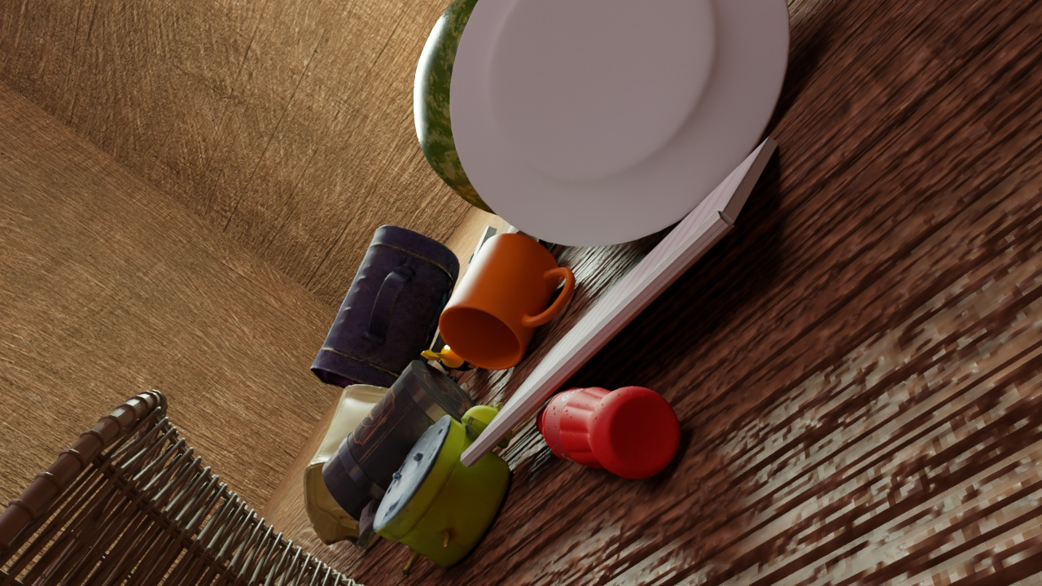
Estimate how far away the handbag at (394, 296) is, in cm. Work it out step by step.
Edges: (418, 232), (344, 387)
True size parallel to the image plane: about 22.4 cm
Size in pixels = sqrt((418 - 344)^2 + (387 - 232)^2) = 172 px
Focal length: about 750 px
Distance = focal length * true size / size in pixels = 750 * 22.4 / 172 = 97.7 cm
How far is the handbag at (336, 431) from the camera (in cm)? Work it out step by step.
Edges: (354, 384), (323, 543)
True size parallel to the image plane: about 15.3 cm
Size in pixels = sqrt((354 - 323)^2 + (543 - 384)^2) = 162 px
Distance = focal length * true size / size in pixels = 750 * 15.3 / 162 = 70.8 cm
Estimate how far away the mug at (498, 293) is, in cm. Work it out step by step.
Edges: (545, 247), (457, 356)
True size parallel to the image plane: about 12.1 cm
Size in pixels = sqrt((545 - 457)^2 + (356 - 247)^2) = 140 px
Distance = focal length * true size / size in pixels = 750 * 12.1 / 140 = 64.8 cm
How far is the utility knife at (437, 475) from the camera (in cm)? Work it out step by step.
Edges: (440, 405), (450, 563)
True size parallel to the image plane: about 13.3 cm
Size in pixels = sqrt((450 - 440)^2 + (563 - 405)^2) = 158 px
Distance = focal length * true size / size in pixels = 750 * 13.3 / 158 = 63.1 cm
